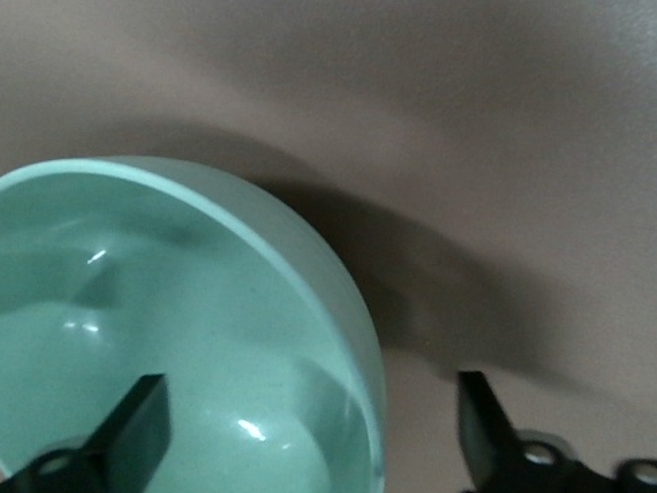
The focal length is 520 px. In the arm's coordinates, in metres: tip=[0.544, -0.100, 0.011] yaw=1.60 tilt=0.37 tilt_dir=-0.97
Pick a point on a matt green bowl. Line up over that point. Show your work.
Matt green bowl: pixel (93, 274)
Going straight down, the gripper lands at: (328, 358)
Error right in the image ≈ -0.084 m
Error up in the image ≈ 0.023 m
Image right, in the arm's axes = (cos(yaw), sin(yaw)) = (cos(1.60), sin(1.60)) = (-0.029, 1.000)
Image up, in the arm's axes = (-sin(yaw), cos(yaw)) = (-1.000, -0.029)
Move = error right * image right + error up * image up = -0.084 * (-0.029, 1.000) + 0.023 * (-1.000, -0.029) = (-0.021, -0.085) m
Target = tip + move = (0.544, -0.100) + (-0.021, -0.085) = (0.523, -0.185) m
Distance to move = sqrt((-0.021)^2 + (-0.085)^2) = 0.088 m
Lined up before moving (within 0.02 m)? 0.088 >= 0.02, so no
